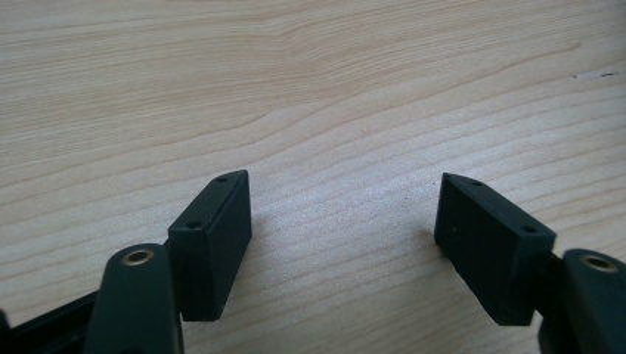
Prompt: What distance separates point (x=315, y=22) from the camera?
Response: 164 mm

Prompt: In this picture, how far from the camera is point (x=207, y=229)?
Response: 66 mm

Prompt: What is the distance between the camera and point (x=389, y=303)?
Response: 100 mm

